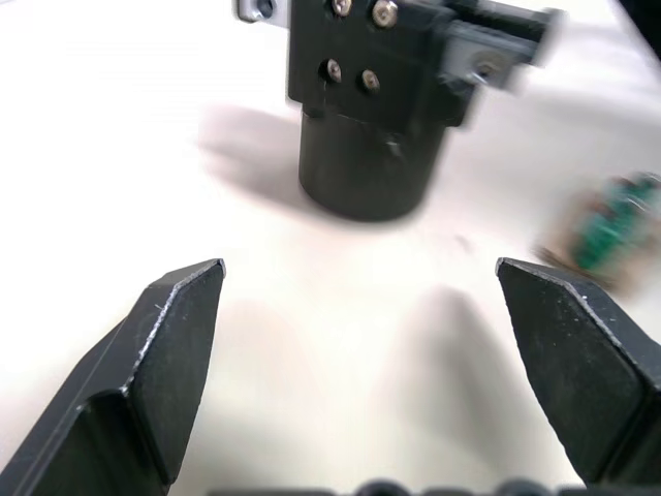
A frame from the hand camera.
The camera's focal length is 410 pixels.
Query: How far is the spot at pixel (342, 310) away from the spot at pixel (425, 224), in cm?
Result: 4.9
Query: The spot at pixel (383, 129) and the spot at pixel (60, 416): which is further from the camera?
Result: spot at pixel (383, 129)
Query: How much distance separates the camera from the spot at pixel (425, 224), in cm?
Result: 14.2
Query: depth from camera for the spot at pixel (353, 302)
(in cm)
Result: 11.5
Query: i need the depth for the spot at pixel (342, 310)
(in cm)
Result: 11.2
